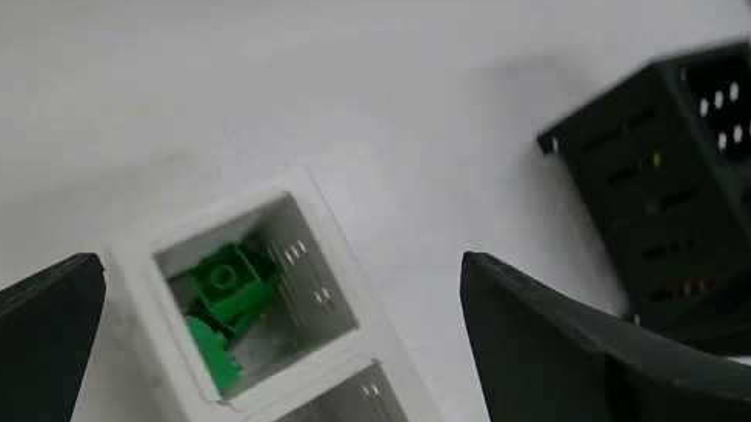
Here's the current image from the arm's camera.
fingertip-to-black box seen at [667, 184] lateral offset:
right: 10.4 inches
tool tip to the black box seen at [667, 184] along axis:
7.6 inches
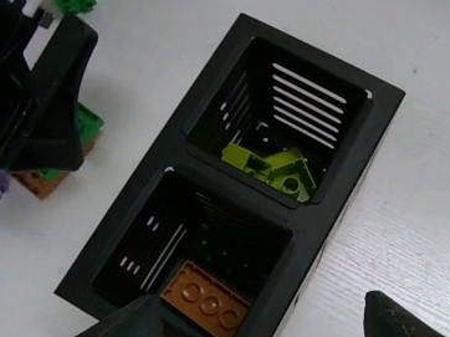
fingertip-to-orange brick seen at [209, 300] lateral offset:
left: 1.7 inches
tool tip to the orange brick seen at [209, 300] along axis:
4.3 inches
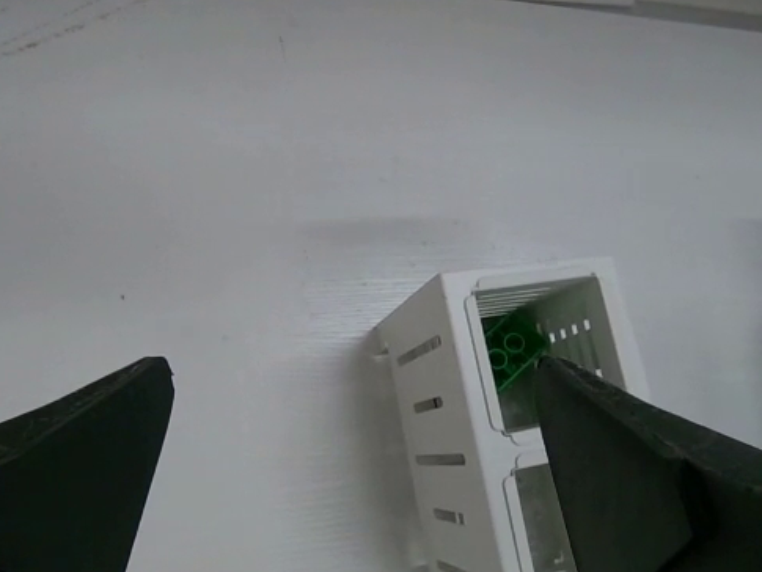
fingertip-to-green brick seen at [514, 349] lateral offset:
right: 3.8 inches
tool tip to the white box seen at [519, 453] along axis:
1.9 inches
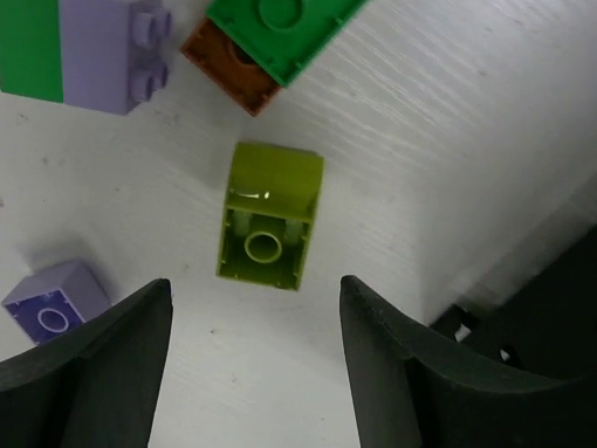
fingertip-to-small lavender lego seen at [54, 300] lateral offset:
left: 3.3 inches
tool tip to the yellow-green lego seen at [269, 215] along axis:
0.9 inches
